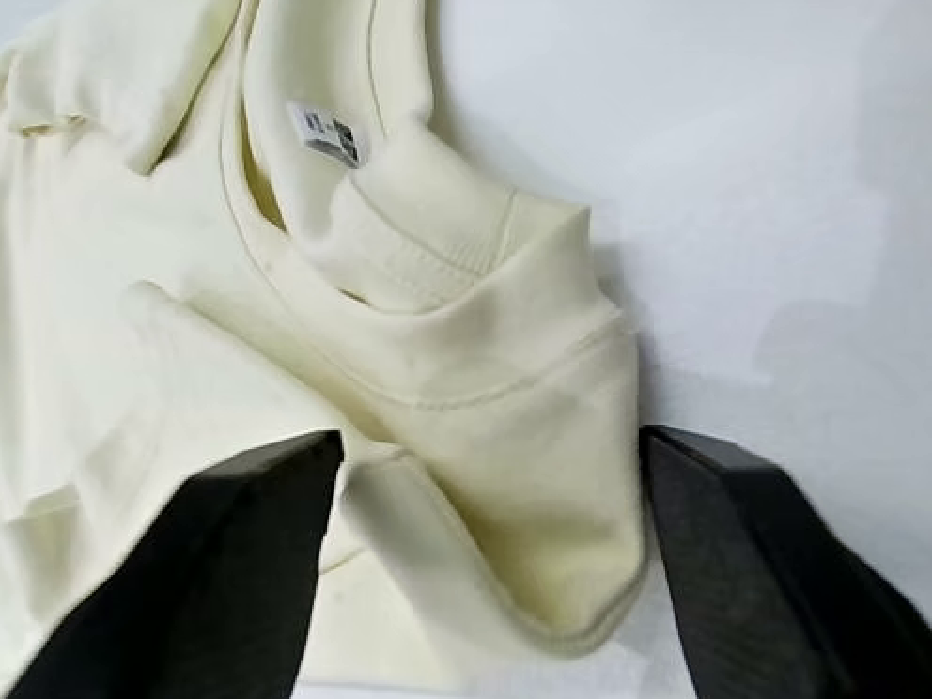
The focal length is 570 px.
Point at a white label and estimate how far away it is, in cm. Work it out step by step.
Position in the image: (329, 132)
Endpoints: (292, 117), (360, 149)
Apparent size = √((360 - 292)² + (149 - 117)²) = 75 px
Real size ≈ 1.6 cm
Distance = focal length × real size / apparent size = 570 × 1.6 / 75 = 12.2 cm
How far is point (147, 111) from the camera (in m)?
0.16
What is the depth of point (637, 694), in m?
0.10
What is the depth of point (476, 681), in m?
0.12
